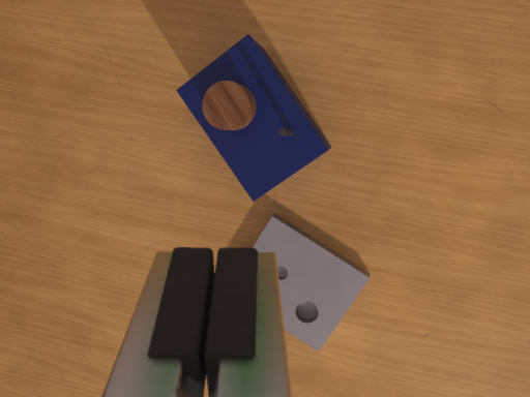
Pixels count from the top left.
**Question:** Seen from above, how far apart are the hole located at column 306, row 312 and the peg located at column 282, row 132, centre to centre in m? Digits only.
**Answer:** 0.138

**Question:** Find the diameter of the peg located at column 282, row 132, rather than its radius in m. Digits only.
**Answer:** 0.005

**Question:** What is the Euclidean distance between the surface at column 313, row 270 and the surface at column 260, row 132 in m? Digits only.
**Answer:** 0.118

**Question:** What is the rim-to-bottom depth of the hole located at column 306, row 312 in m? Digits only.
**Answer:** 0.009

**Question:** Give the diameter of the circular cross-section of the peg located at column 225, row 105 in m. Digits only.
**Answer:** 0.030

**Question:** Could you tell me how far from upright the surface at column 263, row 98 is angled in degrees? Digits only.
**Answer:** 90

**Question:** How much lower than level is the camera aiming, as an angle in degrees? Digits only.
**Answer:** 78

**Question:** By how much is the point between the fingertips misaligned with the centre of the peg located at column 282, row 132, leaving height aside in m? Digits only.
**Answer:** 0.030

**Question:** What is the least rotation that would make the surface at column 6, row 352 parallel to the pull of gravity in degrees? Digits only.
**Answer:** 90

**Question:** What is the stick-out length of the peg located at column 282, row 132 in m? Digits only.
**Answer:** 0.041

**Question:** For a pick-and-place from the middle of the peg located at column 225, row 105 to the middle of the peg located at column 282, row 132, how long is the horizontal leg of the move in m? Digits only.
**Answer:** 0.041

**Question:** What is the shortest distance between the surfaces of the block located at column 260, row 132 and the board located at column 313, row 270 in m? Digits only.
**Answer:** 0.017

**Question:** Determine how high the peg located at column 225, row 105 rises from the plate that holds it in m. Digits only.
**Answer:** 0.020

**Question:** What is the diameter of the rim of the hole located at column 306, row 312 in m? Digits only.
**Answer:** 0.018

